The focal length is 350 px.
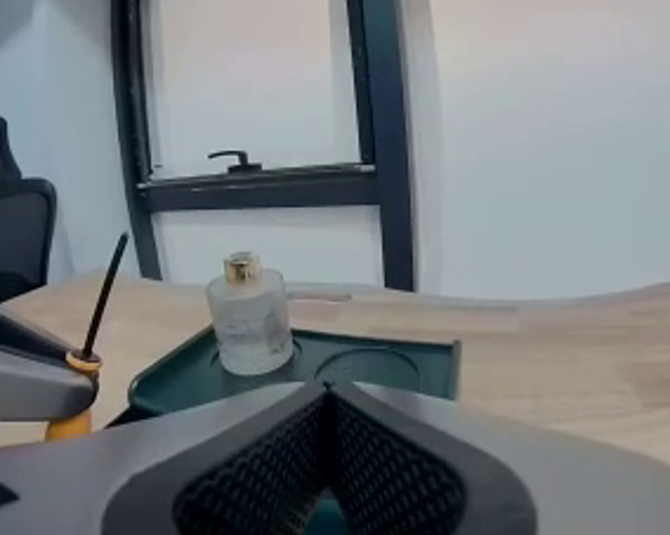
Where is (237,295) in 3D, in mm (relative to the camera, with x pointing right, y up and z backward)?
(-77, -23, -279)

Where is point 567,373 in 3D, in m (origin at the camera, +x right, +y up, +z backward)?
(0.241, -0.119, -0.339)

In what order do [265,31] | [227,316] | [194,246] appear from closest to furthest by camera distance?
[227,316] < [265,31] < [194,246]

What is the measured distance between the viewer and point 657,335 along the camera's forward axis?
0.351 meters

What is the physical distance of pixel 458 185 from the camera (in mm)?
806

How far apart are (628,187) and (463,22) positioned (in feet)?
1.792

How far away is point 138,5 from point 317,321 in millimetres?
1161

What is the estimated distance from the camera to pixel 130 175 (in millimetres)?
1038

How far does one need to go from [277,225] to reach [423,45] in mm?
598

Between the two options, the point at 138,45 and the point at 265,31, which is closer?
the point at 265,31

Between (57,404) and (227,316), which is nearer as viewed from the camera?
(57,404)

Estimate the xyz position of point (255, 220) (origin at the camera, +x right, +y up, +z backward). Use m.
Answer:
(-0.223, 0.129, -0.986)

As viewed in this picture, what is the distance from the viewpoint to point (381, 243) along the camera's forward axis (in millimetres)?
885

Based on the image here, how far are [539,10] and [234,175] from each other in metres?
0.885

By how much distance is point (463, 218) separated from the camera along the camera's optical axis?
829 millimetres

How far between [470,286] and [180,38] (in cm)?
110.6

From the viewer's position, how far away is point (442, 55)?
0.712 meters

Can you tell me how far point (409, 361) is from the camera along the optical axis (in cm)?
29.6

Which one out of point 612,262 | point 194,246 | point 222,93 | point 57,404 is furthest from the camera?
point 194,246

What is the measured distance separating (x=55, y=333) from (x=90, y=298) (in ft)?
0.523

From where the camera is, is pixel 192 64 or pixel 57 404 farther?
pixel 192 64

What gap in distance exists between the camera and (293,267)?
39.22 inches

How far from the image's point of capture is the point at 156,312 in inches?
23.15
